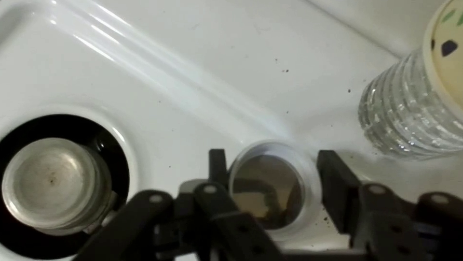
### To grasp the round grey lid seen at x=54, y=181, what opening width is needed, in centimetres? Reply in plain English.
Side to side, the width of the round grey lid seen at x=54, y=181 is about 6.0 cm.

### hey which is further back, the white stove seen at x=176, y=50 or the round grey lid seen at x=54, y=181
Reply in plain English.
Of the pair the white stove seen at x=176, y=50 and the round grey lid seen at x=54, y=181, the one farther out is the white stove.

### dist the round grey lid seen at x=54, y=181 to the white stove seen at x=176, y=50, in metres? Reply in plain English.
Measured in 3D, the distance from the round grey lid seen at x=54, y=181 to the white stove seen at x=176, y=50 is 0.131 m.

